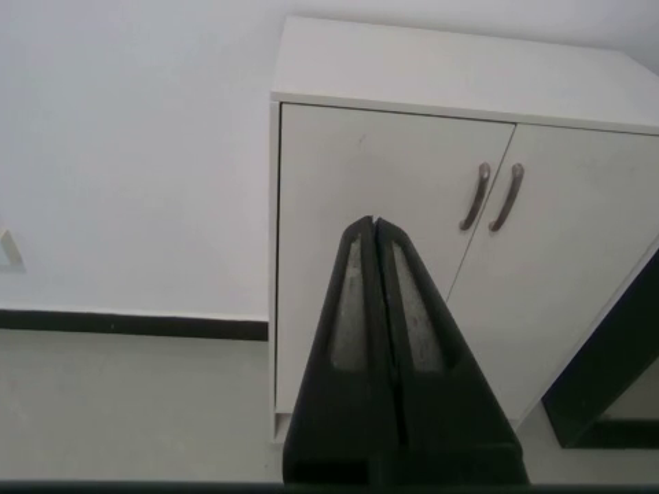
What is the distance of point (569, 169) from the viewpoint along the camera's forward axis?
0.560m

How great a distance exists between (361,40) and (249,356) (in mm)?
858

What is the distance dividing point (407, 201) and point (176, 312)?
0.808 meters

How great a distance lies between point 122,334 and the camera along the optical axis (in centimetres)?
120.4

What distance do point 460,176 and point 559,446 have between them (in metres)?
0.934

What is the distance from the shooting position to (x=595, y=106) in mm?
549

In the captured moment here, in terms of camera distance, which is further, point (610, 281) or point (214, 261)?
point (214, 261)

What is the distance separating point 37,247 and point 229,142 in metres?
0.537

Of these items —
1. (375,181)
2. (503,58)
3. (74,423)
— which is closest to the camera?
(375,181)

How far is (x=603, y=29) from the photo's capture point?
2.427 ft

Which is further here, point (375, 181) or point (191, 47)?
point (191, 47)

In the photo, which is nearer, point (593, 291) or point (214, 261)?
point (593, 291)

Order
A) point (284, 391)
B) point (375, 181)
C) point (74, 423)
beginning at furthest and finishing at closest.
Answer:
point (74, 423)
point (284, 391)
point (375, 181)

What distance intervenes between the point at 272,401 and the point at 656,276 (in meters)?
0.784

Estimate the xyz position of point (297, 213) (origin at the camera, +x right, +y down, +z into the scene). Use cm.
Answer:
(-4.1, -4.3, 57.6)

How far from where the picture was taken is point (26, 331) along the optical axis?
1.187 m

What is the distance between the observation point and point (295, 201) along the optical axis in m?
0.562

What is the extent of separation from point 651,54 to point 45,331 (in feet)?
4.897

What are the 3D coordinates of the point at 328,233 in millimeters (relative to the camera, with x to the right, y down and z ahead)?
(-1, -18, 604)

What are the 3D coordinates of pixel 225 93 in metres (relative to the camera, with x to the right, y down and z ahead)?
(-0.181, -0.269, 0.789)

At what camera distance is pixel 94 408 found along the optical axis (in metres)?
1.072

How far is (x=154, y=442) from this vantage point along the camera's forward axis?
1.035 m

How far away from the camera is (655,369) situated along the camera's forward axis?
2.868 feet
